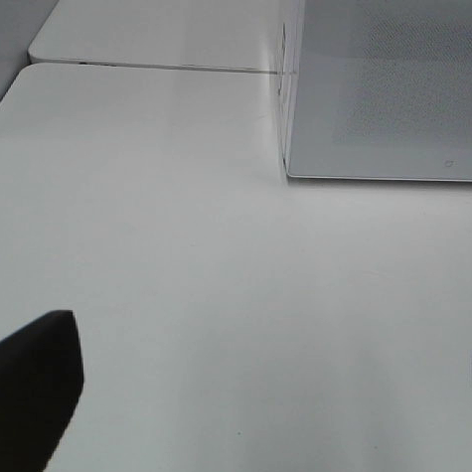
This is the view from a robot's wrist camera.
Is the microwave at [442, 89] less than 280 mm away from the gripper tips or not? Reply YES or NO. NO
